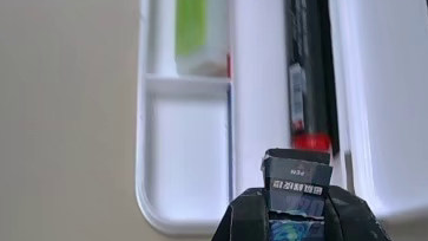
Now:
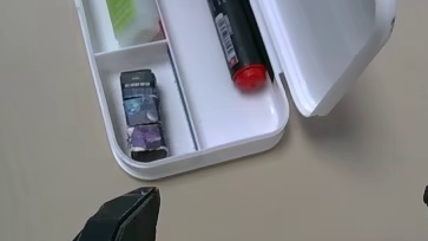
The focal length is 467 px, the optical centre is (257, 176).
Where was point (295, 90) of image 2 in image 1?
[358, 177]
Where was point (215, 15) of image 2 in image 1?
[290, 64]
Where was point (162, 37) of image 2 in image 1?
[226, 74]
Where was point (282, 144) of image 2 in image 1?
hidden
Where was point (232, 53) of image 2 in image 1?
[300, 115]
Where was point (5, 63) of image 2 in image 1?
[45, 54]
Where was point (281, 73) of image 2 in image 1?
[347, 153]
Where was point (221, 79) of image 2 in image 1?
[277, 138]
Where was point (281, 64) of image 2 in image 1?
[350, 143]
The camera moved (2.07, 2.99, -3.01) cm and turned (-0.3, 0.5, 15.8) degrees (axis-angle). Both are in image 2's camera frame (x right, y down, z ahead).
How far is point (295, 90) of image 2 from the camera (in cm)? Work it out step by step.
Same point in image 1: (358, 177)
Lens distortion: small
With the camera's turn undone = (358, 177) rotated by (0.3, -0.5, -15.8) degrees = (350, 148)
Shift in y = 148 − 90 = 58 px
Pixels from centre = 148 − 176 = -28 px
Depth = (focal length × move down − pixels from centre × move ahead) ÷ shift = (467 × 2.99 − (-28) × (-3.01)) ÷ 58 = (1396.33 − 84.28) ÷ 58 = 1312.05 ÷ 58 = 22.6 cm
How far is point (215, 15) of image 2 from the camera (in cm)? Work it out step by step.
Same point in image 1: (290, 64)
Lens distortion: small
With the camera's turn undone = (290, 64) rotated by (0.3, -0.5, -15.8) degrees = (254, 57)
Shift in y = 57 − 15 = 42 px
Pixels from centre = 57 − 176 = -119 px
Depth = (focal length × move down − pixels from centre × move ahead) ÷ shift = (467 × 2.99 − (-119) × (-3.01)) ÷ 42 = (1396.33 − 358.19) ÷ 42 = 1038.14 ÷ 42 = 24.7 cm
